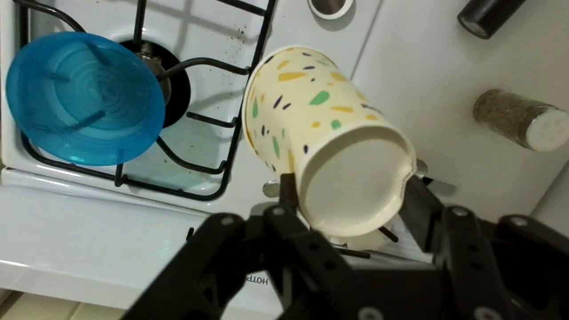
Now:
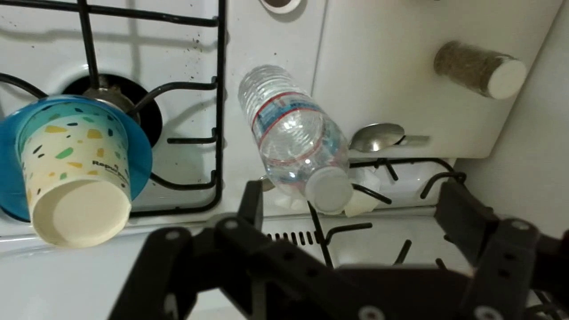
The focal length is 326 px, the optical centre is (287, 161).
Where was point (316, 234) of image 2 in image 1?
hidden
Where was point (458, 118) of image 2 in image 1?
[491, 174]
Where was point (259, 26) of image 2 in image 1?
[302, 28]
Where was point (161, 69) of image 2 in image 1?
[202, 49]
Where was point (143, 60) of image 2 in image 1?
[188, 38]
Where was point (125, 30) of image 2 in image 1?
[180, 6]
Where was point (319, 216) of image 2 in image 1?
hidden
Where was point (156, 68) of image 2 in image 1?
[197, 48]
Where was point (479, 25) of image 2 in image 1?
[529, 80]
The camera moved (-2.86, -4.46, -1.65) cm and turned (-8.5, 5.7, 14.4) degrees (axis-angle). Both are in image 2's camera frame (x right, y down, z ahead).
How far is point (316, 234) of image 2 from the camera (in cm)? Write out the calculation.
In image 1: hidden, so can't triangulate
Estimated depth ≈ 44.8 cm
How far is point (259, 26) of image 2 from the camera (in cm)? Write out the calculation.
In image 1: (302, 28)
Lens distortion: small
With the camera's turn undone = (302, 28) rotated by (8.5, -5.7, -14.4) degrees = (227, -28)
Disparity in y = -28 - 26 = -54 px
Pixels from centre = -28 - 161 = -189 px
Depth = (focal length × move down - pixels from centre × move ahead) / disparity = (326 × (-4.46) - (-189) × (-1.65)) / (-54) = (-1453.96 - 311.85) / (-54) = -1765.81 / (-54) = 32.7 cm
